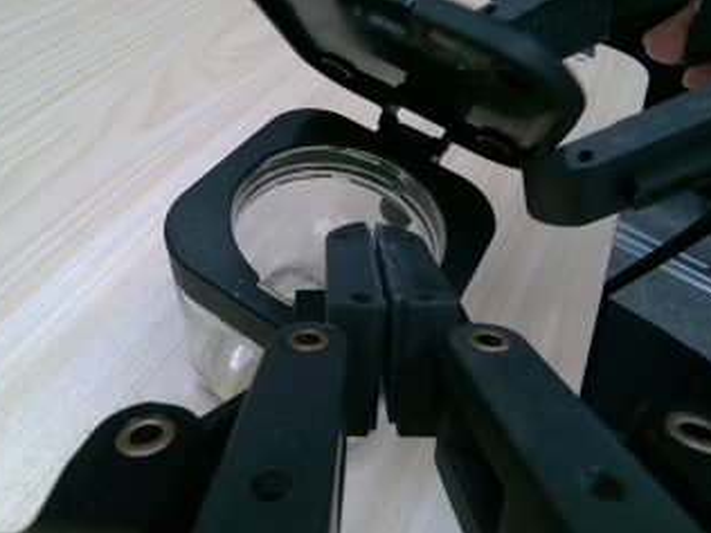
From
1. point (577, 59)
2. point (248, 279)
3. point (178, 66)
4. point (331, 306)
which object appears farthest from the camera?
point (577, 59)

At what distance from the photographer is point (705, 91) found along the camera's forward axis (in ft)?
0.324

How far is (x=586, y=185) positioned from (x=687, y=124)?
0.021 meters

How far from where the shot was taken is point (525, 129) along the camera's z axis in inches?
4.45

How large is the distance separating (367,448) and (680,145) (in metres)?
0.134

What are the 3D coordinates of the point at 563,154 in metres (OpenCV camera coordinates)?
(0.044, -0.024, 0.105)

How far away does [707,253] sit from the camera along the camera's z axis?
4.065ft

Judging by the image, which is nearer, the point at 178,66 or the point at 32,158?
the point at 32,158

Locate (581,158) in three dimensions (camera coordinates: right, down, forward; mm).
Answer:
(47, -23, 104)

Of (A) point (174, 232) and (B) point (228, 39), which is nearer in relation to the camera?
(A) point (174, 232)

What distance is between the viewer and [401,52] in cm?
11.1

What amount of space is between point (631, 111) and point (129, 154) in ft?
1.077

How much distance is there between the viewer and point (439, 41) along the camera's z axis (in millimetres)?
100

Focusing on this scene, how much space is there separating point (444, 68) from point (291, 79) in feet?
0.699

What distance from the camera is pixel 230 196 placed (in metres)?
0.127

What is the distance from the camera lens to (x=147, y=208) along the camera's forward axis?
223 mm

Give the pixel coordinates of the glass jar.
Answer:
(311, 239)

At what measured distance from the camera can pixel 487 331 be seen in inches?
3.05
